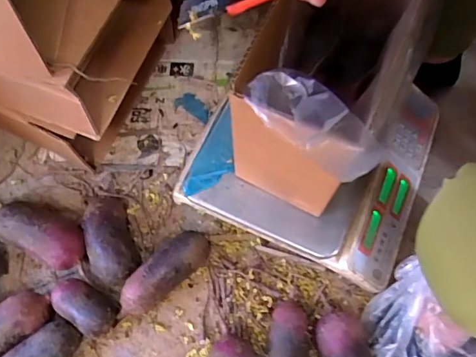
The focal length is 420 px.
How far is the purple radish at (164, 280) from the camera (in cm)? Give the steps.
Opposite edges: (119, 316), (208, 238)
Physical size ≈ 16.9 cm
Apparent size = √((208 − 119)² + (316 − 238)²) = 118 px
Distance from the camera = focal length × physical size / apparent size = 420 × 16.9 / 118 = 60.2 cm
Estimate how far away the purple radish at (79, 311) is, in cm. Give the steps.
Opposite edges: (57, 282), (111, 327)
Physical size ≈ 10.0 cm
Apparent size = √((111 − 57)² + (327 − 282)²) = 70 px
Distance from the camera = focal length × physical size / apparent size = 420 × 10.0 / 70 = 60.0 cm
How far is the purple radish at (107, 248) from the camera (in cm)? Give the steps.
Opposite edges: (97, 196), (119, 290)
Physical size ≈ 14.4 cm
Apparent size = √((119 − 97)² + (290 − 196)²) = 97 px
Distance from the camera = focal length × physical size / apparent size = 420 × 14.4 / 97 = 62.4 cm
